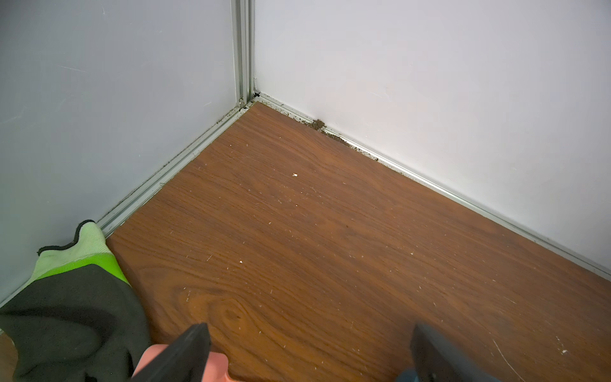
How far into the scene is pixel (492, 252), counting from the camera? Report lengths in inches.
approx. 15.3 inches
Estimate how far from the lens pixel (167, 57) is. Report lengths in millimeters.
approx. 322 millimeters
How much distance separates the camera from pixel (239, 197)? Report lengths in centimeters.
approx. 34.4 centimeters
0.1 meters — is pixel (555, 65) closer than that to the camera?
no
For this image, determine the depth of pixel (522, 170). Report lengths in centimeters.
approx. 40.2 centimeters
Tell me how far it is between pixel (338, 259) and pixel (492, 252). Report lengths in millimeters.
approx. 299 millimeters
